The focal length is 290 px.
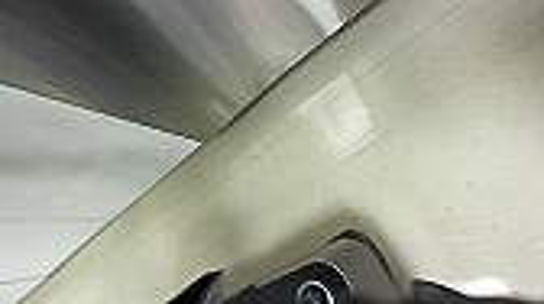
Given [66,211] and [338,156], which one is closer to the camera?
[338,156]

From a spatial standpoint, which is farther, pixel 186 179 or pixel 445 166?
pixel 186 179

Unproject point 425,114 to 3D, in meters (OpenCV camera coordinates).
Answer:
(0.341, -0.082, 0.645)

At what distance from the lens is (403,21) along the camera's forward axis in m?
0.699

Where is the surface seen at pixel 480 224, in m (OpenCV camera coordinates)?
(0.401, 0.140, 0.559)

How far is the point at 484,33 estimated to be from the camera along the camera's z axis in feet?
2.023

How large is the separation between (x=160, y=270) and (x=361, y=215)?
687 mm

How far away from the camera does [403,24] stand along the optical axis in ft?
2.290

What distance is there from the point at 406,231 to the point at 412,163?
147 millimetres

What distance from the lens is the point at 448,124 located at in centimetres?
62.2

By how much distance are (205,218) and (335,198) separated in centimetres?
41.6

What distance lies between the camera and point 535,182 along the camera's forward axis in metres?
0.531

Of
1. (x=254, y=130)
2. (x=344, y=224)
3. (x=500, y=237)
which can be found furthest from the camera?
(x=254, y=130)

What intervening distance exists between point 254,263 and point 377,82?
56.5 centimetres

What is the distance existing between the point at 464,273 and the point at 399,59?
474mm

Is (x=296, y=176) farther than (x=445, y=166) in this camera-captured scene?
Yes

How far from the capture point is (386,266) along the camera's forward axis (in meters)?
0.618

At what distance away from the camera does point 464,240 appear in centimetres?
56.6

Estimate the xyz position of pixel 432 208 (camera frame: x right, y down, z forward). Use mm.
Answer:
(332, 118, 604)

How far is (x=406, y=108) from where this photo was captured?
666 mm

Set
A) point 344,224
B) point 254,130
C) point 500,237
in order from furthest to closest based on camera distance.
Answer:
point 254,130 > point 344,224 > point 500,237

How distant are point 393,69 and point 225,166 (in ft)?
1.760

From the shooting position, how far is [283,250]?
75.4cm
